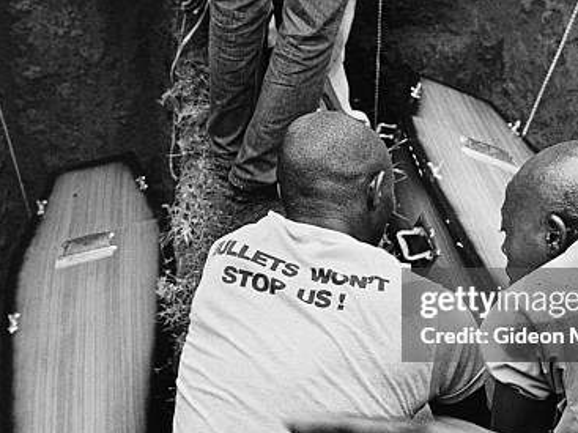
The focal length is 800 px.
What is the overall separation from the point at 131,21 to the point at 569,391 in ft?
9.91

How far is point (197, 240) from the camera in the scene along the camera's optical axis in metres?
2.82

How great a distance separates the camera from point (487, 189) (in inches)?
123

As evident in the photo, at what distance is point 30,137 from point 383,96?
1.74m

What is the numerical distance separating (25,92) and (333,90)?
1.74 meters

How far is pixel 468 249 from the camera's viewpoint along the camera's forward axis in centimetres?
290

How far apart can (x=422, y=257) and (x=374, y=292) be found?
1090 mm

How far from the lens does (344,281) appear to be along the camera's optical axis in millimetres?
1788

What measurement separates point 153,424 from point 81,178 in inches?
61.1

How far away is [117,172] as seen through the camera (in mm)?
3768

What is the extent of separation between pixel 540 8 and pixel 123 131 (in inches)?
85.8

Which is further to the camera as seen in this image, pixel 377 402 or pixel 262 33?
pixel 262 33

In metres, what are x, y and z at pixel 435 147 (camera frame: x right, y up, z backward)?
(0.61, 0.29, -3.32)

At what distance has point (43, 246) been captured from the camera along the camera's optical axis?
3.35 metres

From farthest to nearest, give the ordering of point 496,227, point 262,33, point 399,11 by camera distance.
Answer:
point 399,11, point 496,227, point 262,33

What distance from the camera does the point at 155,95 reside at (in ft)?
13.3

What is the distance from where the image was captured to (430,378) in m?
1.81

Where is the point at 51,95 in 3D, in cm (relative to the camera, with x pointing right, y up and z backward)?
(-116, 59, -395)

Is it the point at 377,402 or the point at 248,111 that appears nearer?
the point at 377,402

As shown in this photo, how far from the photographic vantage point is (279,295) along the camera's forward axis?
178cm

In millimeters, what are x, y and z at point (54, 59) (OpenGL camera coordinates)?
(-1132, 761, -3907)

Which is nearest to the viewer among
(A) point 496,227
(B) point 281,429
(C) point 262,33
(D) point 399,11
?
(B) point 281,429

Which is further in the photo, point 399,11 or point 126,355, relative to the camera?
point 399,11
